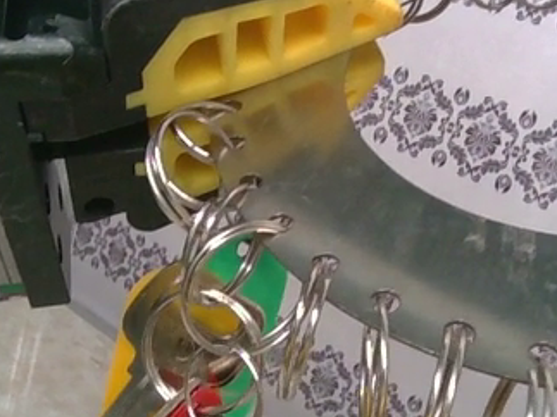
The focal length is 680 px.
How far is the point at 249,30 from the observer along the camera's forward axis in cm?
12.6

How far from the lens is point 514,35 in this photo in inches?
21.33

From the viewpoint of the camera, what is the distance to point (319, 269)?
0.354ft

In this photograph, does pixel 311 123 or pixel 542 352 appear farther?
pixel 311 123

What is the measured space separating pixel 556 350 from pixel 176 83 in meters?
0.08

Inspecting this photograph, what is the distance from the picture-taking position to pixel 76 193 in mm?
139

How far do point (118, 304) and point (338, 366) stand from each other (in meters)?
0.29

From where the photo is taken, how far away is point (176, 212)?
0.14m

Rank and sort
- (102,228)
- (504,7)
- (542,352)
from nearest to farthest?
(542,352) → (504,7) → (102,228)

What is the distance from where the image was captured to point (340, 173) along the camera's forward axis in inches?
4.79

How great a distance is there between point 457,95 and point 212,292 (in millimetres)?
498

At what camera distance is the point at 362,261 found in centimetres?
10.9

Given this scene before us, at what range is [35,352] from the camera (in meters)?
0.69

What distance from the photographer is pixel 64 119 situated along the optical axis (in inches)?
4.58

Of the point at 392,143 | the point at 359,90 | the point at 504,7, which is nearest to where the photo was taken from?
the point at 359,90

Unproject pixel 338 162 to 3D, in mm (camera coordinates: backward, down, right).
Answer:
(-123, -8, 11)

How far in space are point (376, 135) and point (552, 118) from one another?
6.09 inches

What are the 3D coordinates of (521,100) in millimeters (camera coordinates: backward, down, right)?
(-541, -88, 198)

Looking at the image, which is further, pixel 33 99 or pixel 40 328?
pixel 40 328

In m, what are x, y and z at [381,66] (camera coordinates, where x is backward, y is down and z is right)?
(-0.159, -0.034, 0.025)

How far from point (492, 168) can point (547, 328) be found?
1.578ft

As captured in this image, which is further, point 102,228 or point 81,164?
point 102,228

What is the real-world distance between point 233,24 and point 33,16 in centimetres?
3.3
